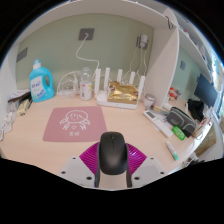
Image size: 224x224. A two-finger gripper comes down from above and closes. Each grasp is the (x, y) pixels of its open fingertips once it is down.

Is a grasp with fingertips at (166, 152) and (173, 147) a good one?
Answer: Yes

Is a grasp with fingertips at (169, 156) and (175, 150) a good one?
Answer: Yes

